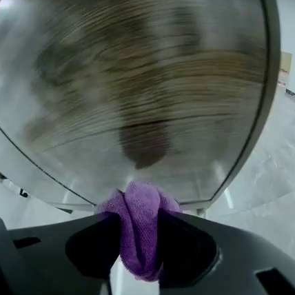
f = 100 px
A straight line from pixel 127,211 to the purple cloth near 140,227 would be 1.8cm long.
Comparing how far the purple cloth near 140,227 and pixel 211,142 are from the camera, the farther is pixel 211,142.
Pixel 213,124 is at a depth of 9.7cm.
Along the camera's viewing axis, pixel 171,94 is 7.9cm out.
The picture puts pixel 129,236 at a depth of 7.1cm.
